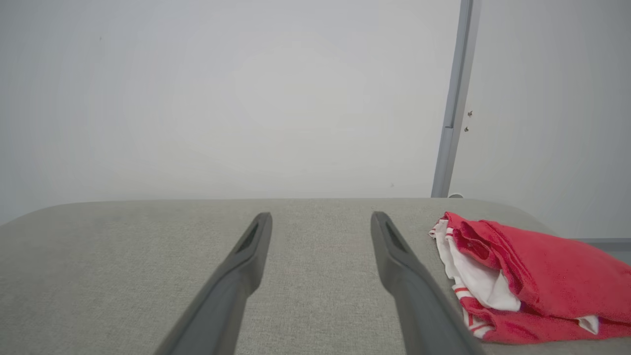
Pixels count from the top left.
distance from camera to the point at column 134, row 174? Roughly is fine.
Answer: About 66cm from the camera.
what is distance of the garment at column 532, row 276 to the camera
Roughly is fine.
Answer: The garment at column 532, row 276 sits about 21cm away.
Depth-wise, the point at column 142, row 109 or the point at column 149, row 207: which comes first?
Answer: The point at column 149, row 207.
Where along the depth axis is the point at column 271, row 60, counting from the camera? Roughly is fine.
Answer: 53cm, roughly.
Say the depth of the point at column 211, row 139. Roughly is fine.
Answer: 61cm.
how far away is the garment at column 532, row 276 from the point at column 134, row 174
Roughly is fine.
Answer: ~83cm
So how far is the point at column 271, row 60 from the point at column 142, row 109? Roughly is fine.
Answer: I get 34cm.
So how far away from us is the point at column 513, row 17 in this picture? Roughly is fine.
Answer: Its depth is about 48cm.
